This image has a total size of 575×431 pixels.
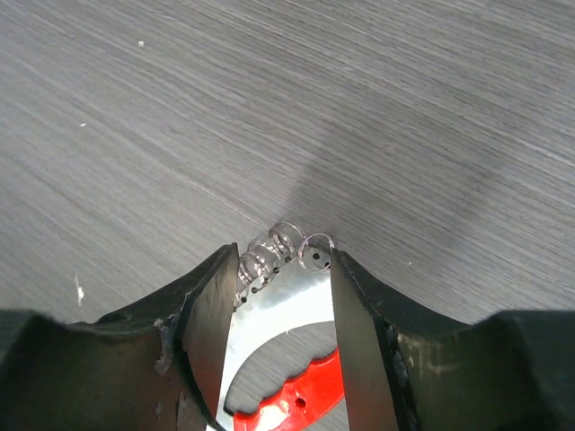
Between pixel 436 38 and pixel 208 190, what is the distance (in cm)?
15.4

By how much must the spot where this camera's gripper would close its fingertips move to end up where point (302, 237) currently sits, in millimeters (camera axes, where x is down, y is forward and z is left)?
(-5, 60, -11)

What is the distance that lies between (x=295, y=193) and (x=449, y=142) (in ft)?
0.287

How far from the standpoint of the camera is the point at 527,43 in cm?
16.6

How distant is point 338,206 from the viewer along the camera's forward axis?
7.91 inches

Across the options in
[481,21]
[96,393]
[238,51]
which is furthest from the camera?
[238,51]

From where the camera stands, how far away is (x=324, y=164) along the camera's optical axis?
0.659ft

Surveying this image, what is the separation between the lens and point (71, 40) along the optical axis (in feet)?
0.810

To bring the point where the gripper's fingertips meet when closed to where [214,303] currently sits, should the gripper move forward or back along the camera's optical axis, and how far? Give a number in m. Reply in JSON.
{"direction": "back", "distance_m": 0.043}

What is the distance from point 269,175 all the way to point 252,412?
0.156 m

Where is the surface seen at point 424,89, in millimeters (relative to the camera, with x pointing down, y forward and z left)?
(-65, 181, -70)

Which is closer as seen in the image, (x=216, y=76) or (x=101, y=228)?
(x=216, y=76)

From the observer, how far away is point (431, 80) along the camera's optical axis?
18.0 cm

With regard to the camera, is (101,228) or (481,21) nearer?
(481,21)

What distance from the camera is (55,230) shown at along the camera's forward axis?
26.9 cm

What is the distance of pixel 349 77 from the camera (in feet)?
0.631

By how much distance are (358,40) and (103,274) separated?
233mm

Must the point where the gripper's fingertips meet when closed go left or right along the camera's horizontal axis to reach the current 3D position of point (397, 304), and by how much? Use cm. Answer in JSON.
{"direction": "right", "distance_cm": 3.0}

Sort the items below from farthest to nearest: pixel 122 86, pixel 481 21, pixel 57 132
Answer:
pixel 57 132 → pixel 122 86 → pixel 481 21

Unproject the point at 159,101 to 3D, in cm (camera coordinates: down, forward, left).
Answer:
(-7.5, 23.0, 8.5)

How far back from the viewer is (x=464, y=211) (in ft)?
0.595

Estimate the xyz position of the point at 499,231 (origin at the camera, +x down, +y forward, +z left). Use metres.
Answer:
(0.008, 0.177, -0.107)

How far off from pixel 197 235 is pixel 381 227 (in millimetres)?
117

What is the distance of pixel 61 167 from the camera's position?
261mm

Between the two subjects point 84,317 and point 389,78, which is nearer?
point 389,78

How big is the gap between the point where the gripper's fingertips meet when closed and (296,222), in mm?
62

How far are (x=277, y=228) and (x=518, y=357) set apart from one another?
0.181 m
